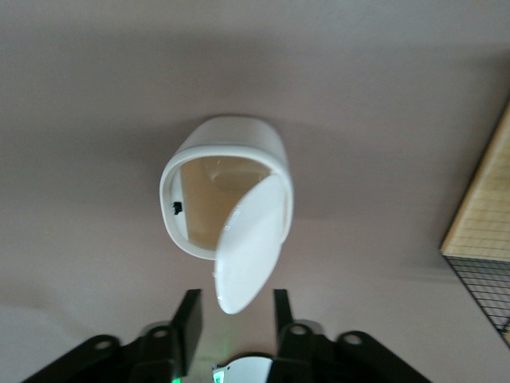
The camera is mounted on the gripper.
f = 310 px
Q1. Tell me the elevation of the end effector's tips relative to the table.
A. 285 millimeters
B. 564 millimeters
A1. A

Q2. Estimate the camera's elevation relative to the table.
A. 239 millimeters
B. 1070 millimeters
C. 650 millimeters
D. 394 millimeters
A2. D

